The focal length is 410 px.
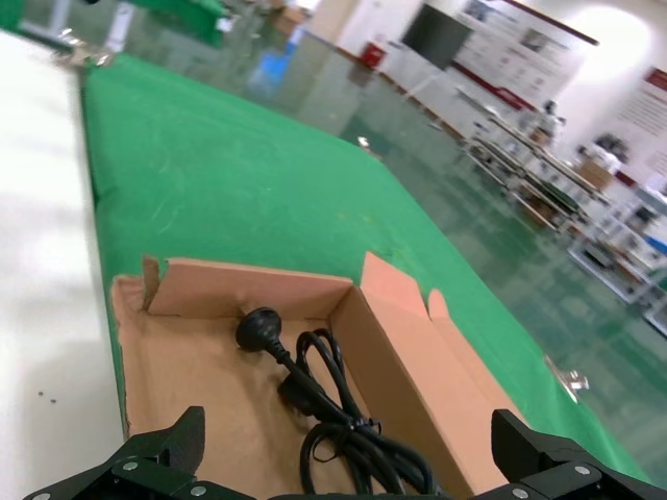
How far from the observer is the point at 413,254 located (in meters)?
0.64

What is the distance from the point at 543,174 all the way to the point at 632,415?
11.321ft

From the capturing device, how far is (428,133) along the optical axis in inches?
226.01

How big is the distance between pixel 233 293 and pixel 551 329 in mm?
2803

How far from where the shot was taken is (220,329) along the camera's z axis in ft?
1.05

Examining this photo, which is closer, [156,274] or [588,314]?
[156,274]

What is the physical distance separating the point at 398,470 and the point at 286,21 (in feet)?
18.63

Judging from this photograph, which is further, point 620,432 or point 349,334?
point 620,432

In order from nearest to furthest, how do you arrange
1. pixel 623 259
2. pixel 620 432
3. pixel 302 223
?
pixel 302 223 < pixel 620 432 < pixel 623 259

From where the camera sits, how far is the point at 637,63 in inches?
196.04

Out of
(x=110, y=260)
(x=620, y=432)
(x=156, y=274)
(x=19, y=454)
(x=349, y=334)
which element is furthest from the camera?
(x=620, y=432)

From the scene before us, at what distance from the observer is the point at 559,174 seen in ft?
16.06

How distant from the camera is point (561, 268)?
4011mm

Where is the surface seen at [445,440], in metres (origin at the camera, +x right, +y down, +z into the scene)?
(0.080, 0.137, 0.296)

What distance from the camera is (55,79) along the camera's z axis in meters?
0.51

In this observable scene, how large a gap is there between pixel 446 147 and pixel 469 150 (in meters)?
0.45

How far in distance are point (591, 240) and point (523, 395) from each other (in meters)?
4.84

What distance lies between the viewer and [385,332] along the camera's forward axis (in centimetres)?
35.1

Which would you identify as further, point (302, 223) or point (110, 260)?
point (302, 223)

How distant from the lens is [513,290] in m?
2.82

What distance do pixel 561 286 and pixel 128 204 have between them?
12.495 feet

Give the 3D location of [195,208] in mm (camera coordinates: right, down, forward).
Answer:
(-146, -45, 425)

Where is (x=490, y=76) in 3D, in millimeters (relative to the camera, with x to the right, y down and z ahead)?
(2313, -2620, 6055)
